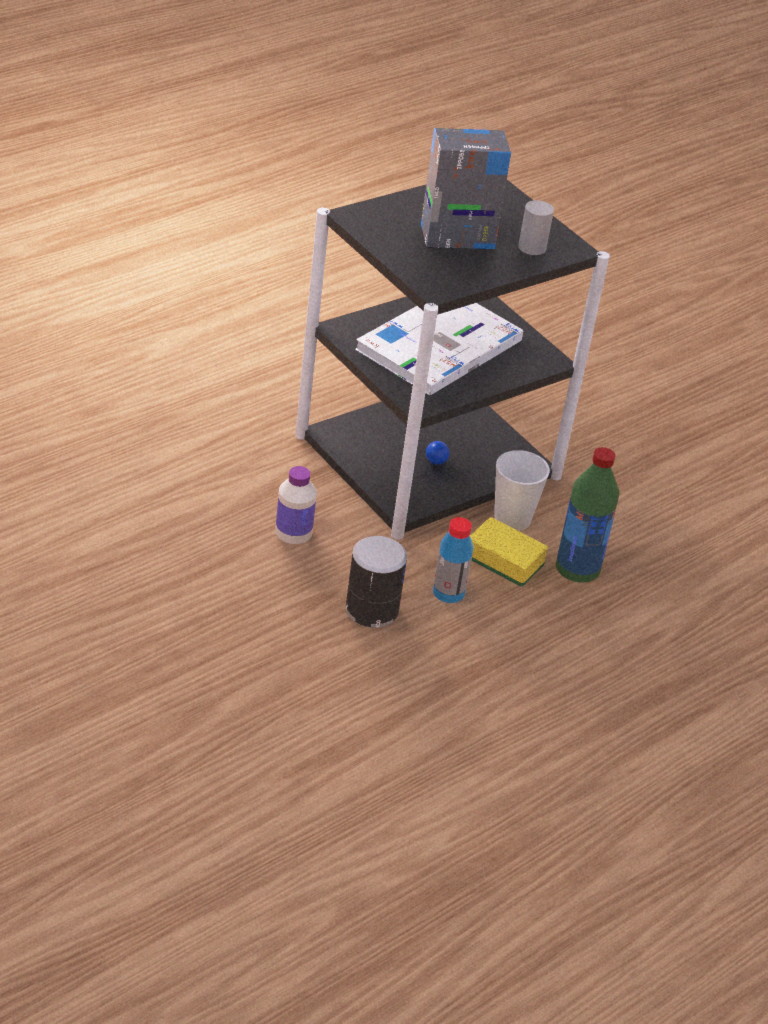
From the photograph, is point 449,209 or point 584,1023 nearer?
point 584,1023

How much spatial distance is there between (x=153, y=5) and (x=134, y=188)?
0.745 meters

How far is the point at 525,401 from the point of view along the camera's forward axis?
9.811ft

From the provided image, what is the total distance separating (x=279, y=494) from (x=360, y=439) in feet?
0.830

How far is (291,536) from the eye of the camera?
2.658m

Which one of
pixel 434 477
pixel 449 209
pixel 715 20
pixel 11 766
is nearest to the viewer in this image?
pixel 11 766

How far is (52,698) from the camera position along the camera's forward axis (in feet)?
7.840

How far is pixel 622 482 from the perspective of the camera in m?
2.857

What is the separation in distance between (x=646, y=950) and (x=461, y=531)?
632 millimetres

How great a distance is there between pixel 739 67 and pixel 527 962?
2435mm

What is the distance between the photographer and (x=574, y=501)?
2.597 meters

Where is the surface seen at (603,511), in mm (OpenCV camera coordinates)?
(305, -1, 2586)

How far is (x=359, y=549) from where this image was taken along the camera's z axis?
250.7 cm

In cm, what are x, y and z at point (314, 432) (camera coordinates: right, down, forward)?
(-10.6, -12.1, 284.3)

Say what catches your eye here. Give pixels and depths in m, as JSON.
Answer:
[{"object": "box", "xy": [465, 188], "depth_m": 2.505}, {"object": "ball", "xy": [437, 452], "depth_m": 2.791}]

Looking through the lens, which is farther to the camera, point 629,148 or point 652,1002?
point 629,148

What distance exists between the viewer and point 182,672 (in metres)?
2.450

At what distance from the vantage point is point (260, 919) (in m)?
2.161
